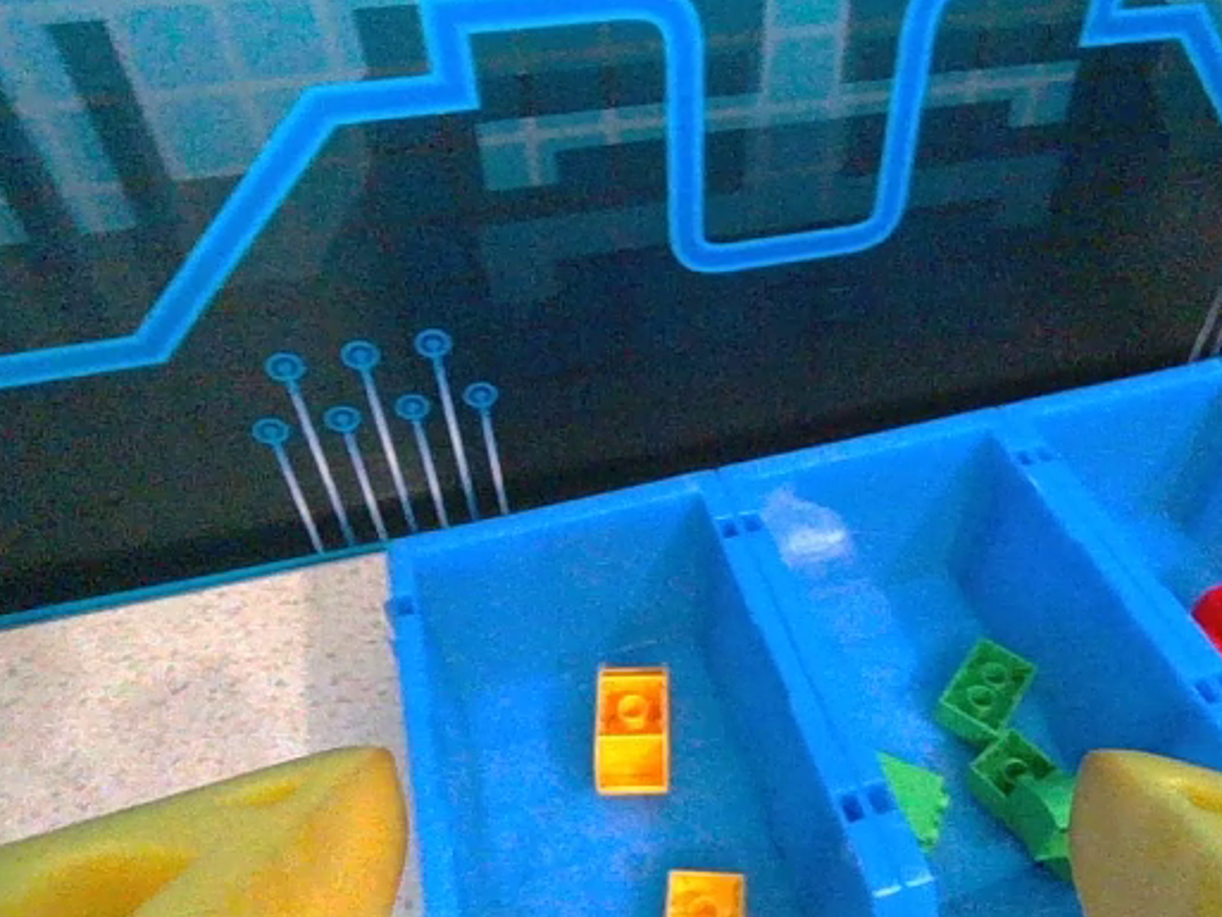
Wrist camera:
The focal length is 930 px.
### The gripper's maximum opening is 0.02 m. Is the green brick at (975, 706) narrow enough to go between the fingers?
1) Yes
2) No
2

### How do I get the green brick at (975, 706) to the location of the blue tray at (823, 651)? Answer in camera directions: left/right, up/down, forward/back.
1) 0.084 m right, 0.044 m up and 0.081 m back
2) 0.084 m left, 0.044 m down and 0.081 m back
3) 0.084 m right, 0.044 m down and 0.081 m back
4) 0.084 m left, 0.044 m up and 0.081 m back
4

